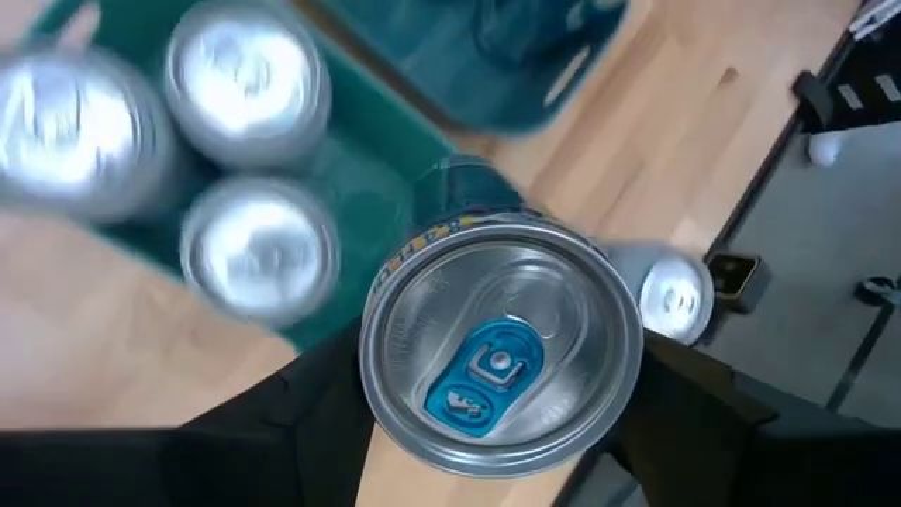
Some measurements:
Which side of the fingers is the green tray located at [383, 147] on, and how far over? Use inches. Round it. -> It's 2 inches to the left.
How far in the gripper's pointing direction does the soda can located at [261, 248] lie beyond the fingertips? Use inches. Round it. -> 3 inches ahead.
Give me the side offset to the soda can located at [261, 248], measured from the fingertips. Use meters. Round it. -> 0.09 meters to the left, more or less.
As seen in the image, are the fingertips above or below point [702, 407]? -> In the image, the fingertips are above point [702, 407].
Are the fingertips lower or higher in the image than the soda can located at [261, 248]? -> The fingertips are lower in the image.
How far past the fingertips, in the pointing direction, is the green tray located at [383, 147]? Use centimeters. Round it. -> Something like 21 centimeters.
